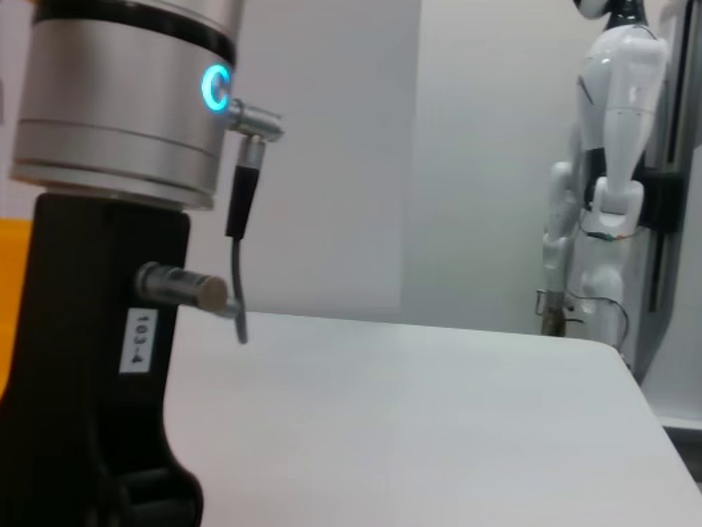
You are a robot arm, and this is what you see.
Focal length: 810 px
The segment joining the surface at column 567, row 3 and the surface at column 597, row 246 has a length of 0.933 meters.
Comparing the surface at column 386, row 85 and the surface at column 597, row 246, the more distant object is the surface at column 597, row 246.
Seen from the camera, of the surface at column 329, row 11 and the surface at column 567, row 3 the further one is the surface at column 567, row 3.
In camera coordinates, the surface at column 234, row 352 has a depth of 0.652 meters.
